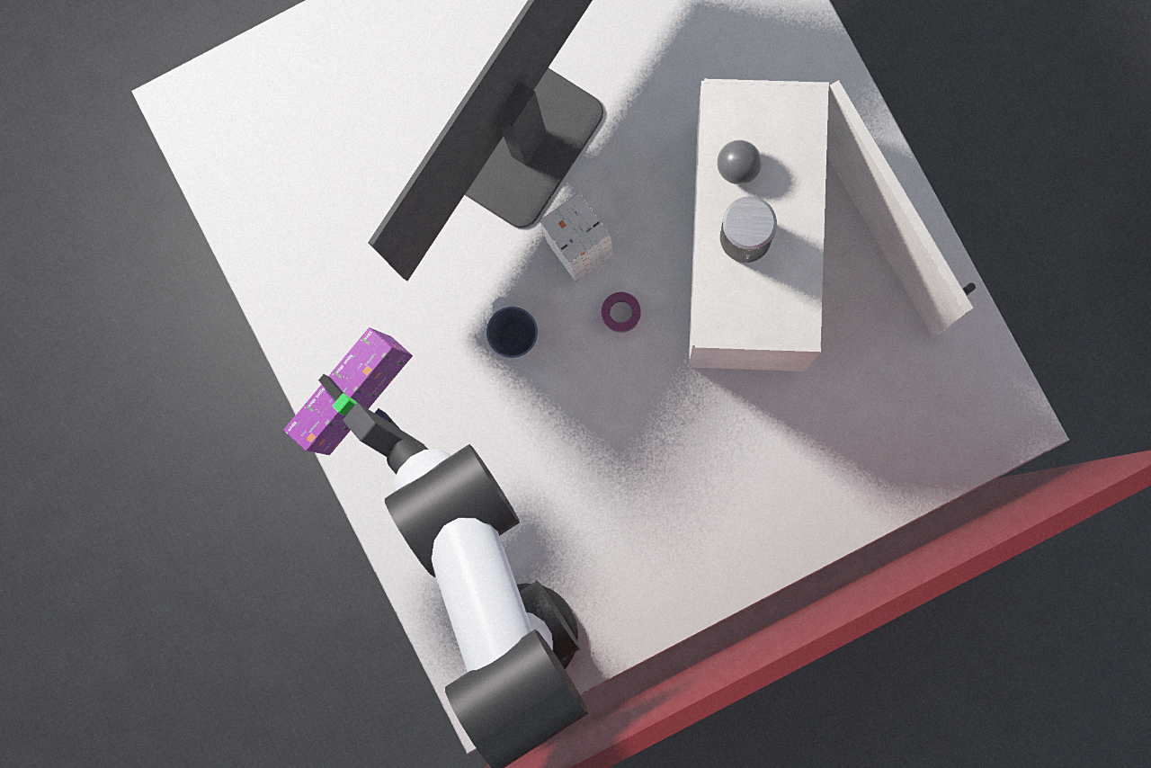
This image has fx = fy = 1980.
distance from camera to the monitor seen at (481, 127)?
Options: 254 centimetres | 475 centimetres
254 centimetres

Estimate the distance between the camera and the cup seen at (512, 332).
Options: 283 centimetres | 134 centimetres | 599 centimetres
283 centimetres

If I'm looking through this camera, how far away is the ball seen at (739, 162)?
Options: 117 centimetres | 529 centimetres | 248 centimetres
248 centimetres

